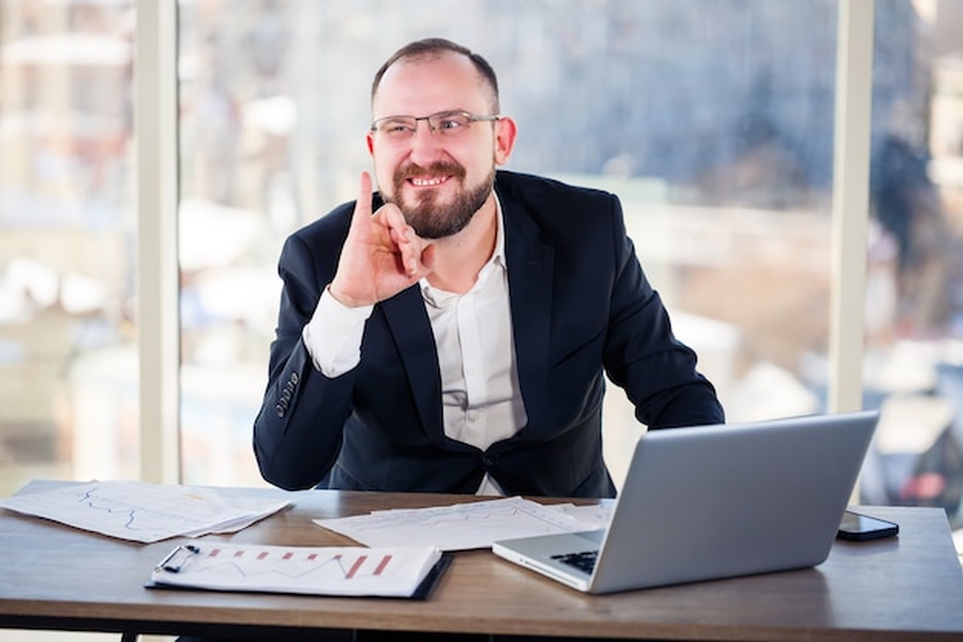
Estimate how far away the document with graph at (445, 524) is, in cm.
281.8
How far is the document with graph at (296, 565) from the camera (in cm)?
264.8
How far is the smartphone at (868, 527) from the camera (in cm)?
281.9
